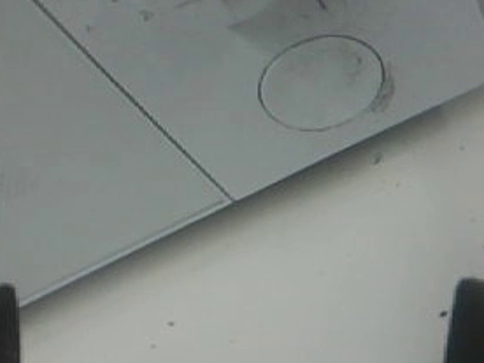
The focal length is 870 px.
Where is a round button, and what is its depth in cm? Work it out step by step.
Location: (325, 81)
Endpoints: (266, 111), (377, 55)
Span in pixels = sqrt((377 - 266)**2 + (111 - 55)**2) = 124 px
Physical span ~ 3.5 cm
Distance = focal length * physical span / span in pixels = 870 * 3.5 / 124 = 24.6 cm
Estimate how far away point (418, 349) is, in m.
0.236
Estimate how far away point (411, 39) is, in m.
0.239
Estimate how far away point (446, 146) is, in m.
0.272
